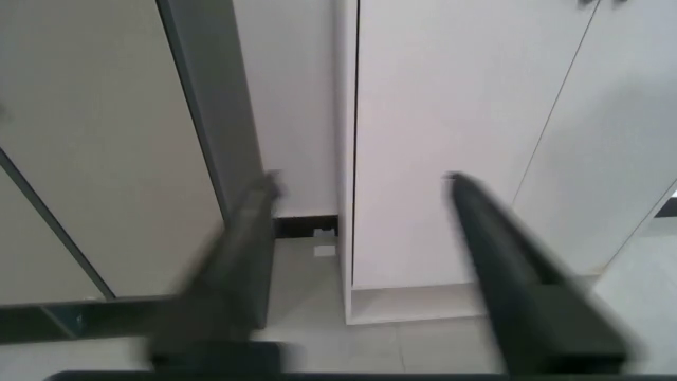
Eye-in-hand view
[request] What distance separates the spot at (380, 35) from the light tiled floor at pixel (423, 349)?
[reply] 46.6 centimetres
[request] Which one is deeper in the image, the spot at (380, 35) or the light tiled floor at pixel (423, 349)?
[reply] the light tiled floor at pixel (423, 349)
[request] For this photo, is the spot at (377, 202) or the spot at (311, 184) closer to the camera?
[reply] the spot at (377, 202)
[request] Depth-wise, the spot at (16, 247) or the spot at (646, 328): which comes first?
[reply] the spot at (16, 247)
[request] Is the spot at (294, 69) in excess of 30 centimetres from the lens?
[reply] yes
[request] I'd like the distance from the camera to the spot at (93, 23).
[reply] 25.7 centimetres
